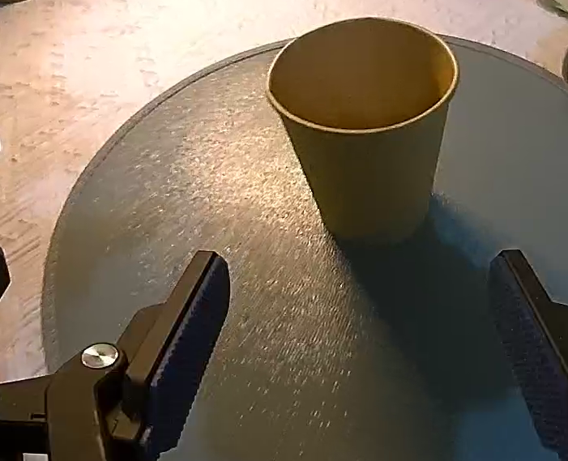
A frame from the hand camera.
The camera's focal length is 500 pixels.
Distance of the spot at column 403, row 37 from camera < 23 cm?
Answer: Yes.
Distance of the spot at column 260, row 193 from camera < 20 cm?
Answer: No.
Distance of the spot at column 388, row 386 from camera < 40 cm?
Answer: Yes.
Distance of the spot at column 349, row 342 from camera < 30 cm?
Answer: Yes.
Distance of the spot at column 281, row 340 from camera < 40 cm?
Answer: Yes.
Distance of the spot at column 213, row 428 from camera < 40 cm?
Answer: Yes.
